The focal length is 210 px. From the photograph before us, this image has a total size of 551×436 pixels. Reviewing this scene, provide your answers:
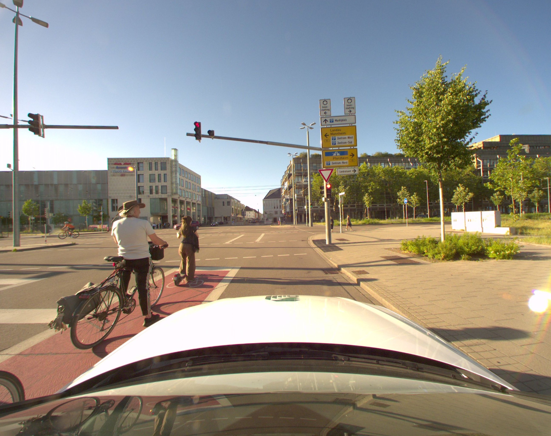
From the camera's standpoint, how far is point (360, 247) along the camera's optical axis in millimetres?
9218

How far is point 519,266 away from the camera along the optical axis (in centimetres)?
493

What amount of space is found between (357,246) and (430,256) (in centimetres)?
337

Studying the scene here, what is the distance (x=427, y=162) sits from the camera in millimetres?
7472

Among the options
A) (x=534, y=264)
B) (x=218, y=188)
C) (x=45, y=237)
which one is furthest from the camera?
(x=218, y=188)

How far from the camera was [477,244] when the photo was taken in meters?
6.38

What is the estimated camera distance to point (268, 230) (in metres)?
24.2

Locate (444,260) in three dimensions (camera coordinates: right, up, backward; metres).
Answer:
(4.85, -1.27, -6.06)

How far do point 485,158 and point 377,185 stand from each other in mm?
48670

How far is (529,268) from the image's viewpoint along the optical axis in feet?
15.6

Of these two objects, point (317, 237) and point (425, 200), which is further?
point (425, 200)

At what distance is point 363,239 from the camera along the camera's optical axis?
41.7ft

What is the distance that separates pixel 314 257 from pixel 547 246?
26.7 ft

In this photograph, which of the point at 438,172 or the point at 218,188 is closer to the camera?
the point at 438,172

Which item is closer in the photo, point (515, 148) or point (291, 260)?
point (291, 260)

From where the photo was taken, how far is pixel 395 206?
63021 mm

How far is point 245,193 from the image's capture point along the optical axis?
33.9 meters

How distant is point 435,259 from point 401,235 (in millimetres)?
8147

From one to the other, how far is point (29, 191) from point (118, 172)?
81.3 ft

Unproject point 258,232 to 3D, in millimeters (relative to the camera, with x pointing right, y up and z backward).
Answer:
(-2180, -1643, -21565)

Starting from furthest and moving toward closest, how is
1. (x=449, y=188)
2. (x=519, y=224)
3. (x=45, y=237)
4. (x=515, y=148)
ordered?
(x=449, y=188) → (x=515, y=148) → (x=519, y=224) → (x=45, y=237)

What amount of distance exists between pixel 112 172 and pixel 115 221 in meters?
75.0

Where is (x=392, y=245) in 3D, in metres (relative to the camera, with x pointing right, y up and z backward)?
(5.11, -1.29, -9.32)
